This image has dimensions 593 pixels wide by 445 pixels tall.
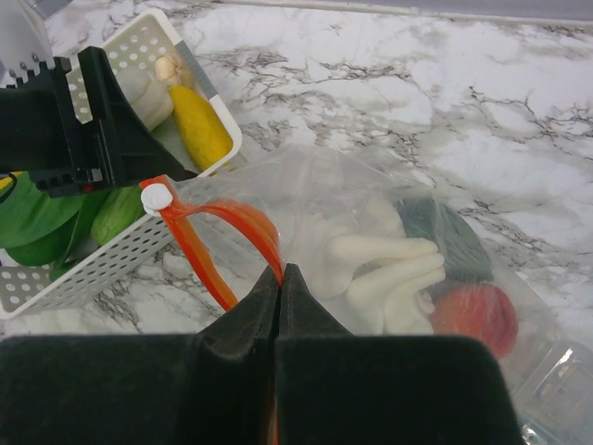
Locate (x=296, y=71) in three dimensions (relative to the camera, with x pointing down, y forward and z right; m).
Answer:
(-0.178, 0.423, -0.002)

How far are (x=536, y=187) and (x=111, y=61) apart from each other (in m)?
0.475

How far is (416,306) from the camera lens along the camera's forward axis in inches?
11.46

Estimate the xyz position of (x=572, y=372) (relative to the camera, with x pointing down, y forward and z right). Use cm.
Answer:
(11.7, 28.4, 21.6)

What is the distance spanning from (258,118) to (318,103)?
0.072 metres

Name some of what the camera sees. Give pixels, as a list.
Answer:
- clear floppy zip-top bag [361, 185]

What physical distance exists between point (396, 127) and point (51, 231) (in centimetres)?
35.1

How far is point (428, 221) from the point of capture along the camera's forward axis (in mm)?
344

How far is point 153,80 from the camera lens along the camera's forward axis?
0.372m

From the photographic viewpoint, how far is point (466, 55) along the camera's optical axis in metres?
0.379

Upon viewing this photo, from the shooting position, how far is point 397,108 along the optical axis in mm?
385

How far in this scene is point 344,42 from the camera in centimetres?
41.7

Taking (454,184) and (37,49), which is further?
(454,184)

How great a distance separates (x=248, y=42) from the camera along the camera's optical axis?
44.8 centimetres

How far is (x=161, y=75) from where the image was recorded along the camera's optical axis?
40.9cm

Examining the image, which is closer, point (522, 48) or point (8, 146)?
point (8, 146)

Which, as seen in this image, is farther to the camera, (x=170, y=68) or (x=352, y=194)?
(x=170, y=68)

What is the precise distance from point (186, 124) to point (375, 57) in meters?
0.221
